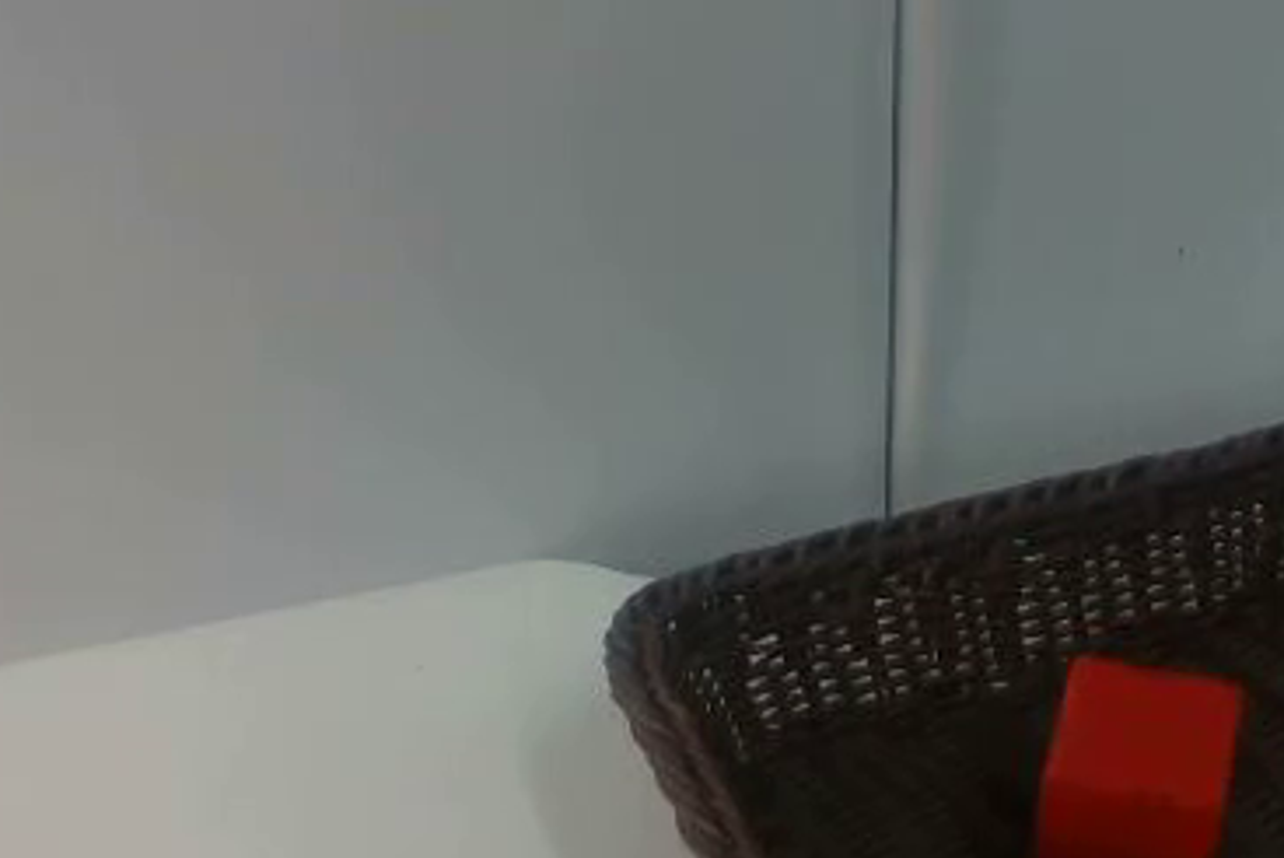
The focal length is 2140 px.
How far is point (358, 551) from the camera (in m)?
0.71
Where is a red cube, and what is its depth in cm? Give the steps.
Position in the image: (1135, 782)
Edge pixels: (1043, 774), (1222, 805)
Size in the image = √((1222 - 1043)² + (805 - 774)²) = 182 px
Actual size ≈ 4.7 cm
Distance from the camera = focal length · actual size / size in the image = 2140 · 4.7 / 182 = 55.3 cm
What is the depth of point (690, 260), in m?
0.69
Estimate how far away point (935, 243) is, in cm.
71.9
